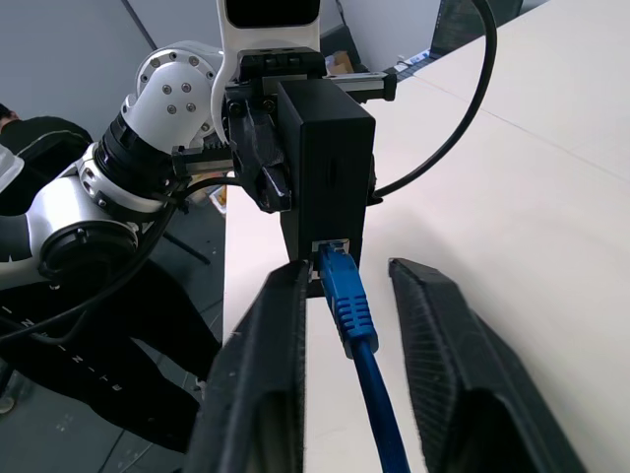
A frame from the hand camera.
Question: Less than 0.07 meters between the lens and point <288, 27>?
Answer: no

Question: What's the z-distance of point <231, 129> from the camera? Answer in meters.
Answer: 0.154 meters

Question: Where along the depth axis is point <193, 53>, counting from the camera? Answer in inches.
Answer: 8.7 inches

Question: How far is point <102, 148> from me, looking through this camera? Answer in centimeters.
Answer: 24.4 centimeters

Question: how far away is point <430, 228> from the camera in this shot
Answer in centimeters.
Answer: 36.8 centimeters

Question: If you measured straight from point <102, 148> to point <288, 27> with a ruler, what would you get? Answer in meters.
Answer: 0.149 meters

